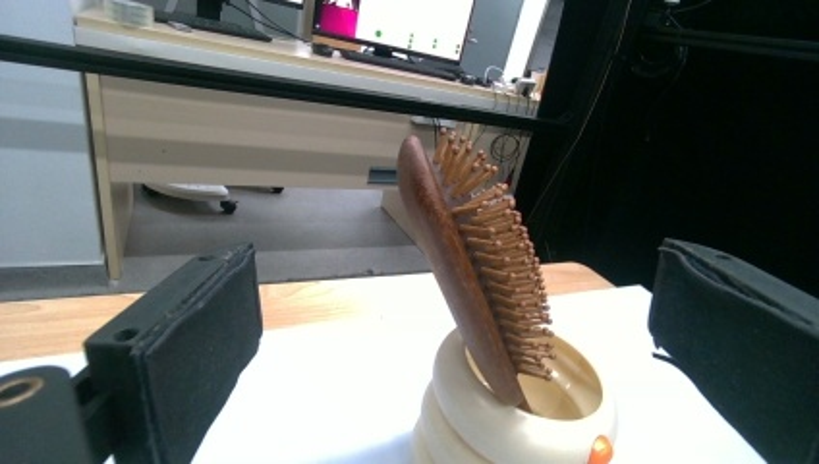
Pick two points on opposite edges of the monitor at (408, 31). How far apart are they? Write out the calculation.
Actual size ≈ 60.6 cm
Edges: (313, 31), (466, 31)
Size in pixels = 466 - 313 = 153 px
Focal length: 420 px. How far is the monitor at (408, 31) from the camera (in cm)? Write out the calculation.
Depth = focal length × actual size / size in pixels = 420 × 60.6 / 153 = 166.4 cm
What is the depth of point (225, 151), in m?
1.272
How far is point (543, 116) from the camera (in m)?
1.350
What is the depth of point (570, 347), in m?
0.254
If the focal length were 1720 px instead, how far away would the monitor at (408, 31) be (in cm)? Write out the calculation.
Depth = focal length × actual size / size in pixels = 1720 × 60.6 / 153 = 681.3 cm
